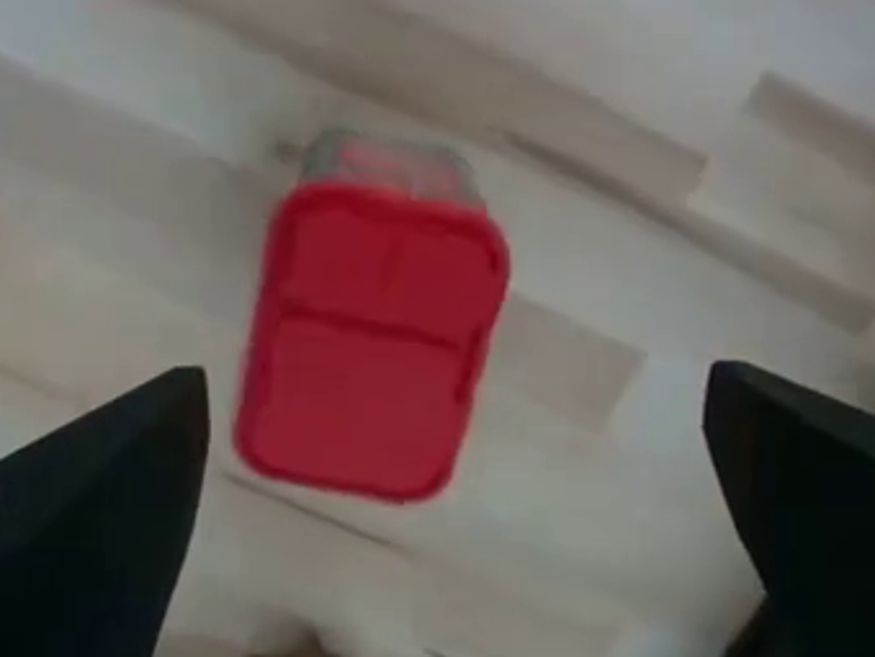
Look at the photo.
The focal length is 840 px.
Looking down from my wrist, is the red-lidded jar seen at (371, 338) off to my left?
Yes.
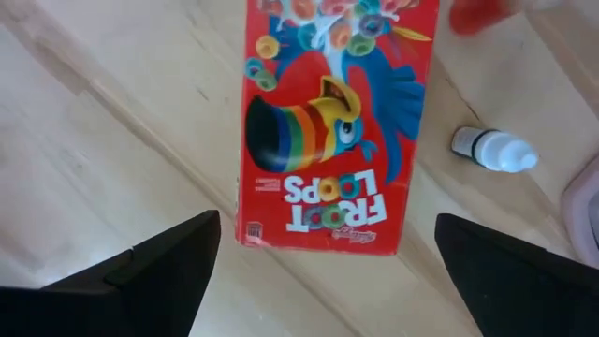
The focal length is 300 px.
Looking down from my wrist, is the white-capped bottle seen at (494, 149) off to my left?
No.
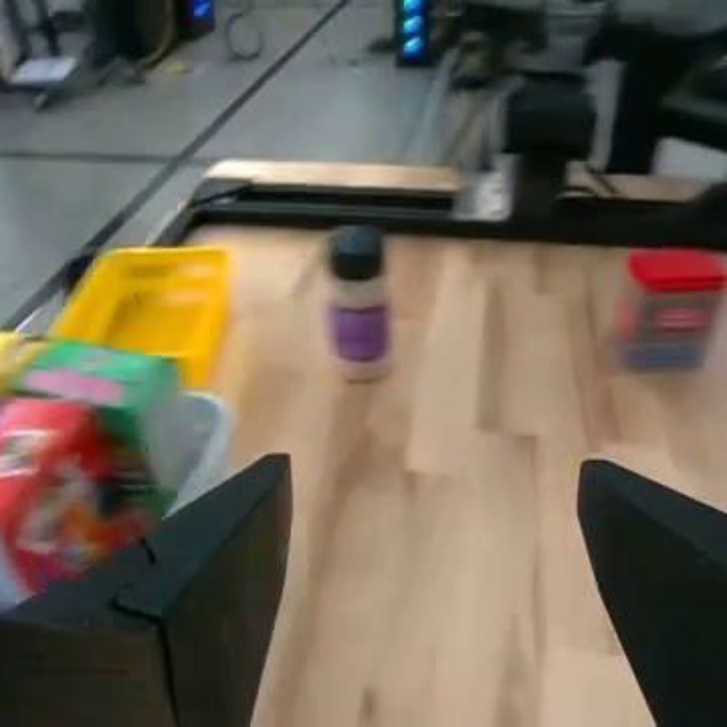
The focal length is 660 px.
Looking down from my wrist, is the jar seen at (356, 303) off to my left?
Yes.
